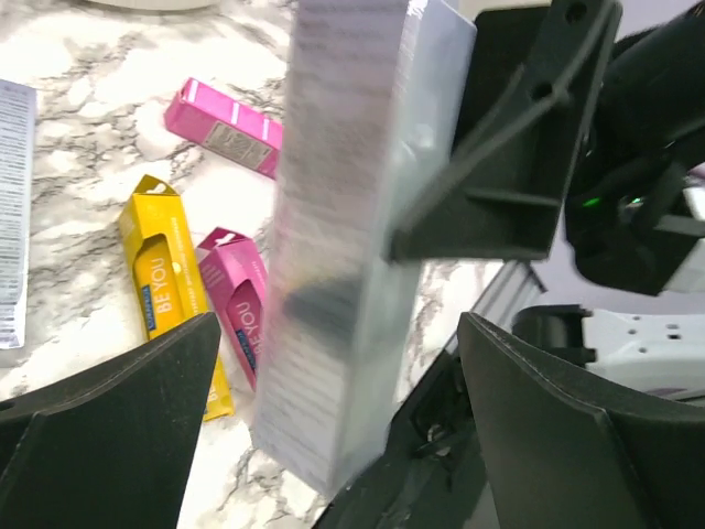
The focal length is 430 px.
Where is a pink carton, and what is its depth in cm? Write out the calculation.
Pixel: (202, 115)
Edges: (216, 152), (240, 103)
Size in pixels = √((240 - 216)² + (152 - 103)²) = 55 px
Real size ≈ 4.9 cm
Depth = focal length × real size / size in pixels = 430 × 4.9 / 55 = 38.3 cm
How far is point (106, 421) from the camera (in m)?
0.083
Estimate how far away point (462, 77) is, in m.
0.141
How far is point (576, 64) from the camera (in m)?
0.152
